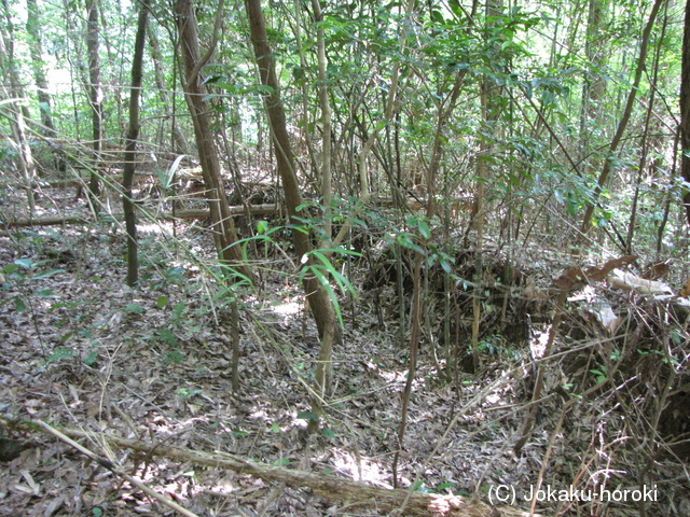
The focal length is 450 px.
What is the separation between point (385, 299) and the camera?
203 inches

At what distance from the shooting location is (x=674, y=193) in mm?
2895

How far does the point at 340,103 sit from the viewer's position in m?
4.30

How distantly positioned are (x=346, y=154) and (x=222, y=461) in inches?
132

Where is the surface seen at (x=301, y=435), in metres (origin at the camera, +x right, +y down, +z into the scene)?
(-0.29, 1.16, 2.96)

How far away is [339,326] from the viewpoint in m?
4.30

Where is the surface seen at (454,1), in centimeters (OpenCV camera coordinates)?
(65, -152, 266)

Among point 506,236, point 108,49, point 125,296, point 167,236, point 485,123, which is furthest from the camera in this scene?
point 108,49

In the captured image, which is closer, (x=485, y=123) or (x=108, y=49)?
(x=485, y=123)

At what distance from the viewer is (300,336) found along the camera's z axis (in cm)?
425

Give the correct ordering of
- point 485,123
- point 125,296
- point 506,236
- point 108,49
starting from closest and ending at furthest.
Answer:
point 485,123, point 125,296, point 506,236, point 108,49

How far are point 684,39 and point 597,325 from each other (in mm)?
2021

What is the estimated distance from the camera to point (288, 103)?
133 inches

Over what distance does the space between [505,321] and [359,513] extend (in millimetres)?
2574

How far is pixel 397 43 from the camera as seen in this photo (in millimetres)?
2395

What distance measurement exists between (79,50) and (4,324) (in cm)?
583

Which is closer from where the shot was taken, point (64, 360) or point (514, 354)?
point (64, 360)

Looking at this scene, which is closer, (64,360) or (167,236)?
(167,236)

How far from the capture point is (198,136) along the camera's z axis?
320cm

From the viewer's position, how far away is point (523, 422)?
337 centimetres

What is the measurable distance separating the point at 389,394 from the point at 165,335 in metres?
1.91

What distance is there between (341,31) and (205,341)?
252 cm

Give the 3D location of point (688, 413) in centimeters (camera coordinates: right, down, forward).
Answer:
(246, 111, 324)
